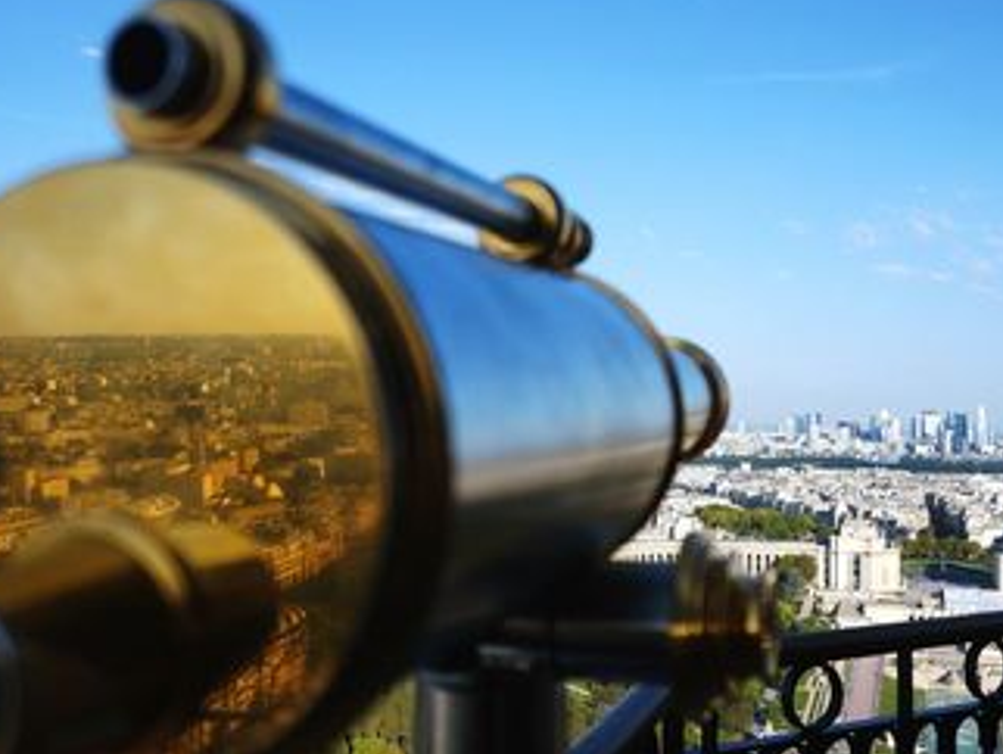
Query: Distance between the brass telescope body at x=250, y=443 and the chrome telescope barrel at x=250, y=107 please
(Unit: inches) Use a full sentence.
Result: Going straight from the brass telescope body at x=250, y=443 to the chrome telescope barrel at x=250, y=107 covers 5.2 inches.
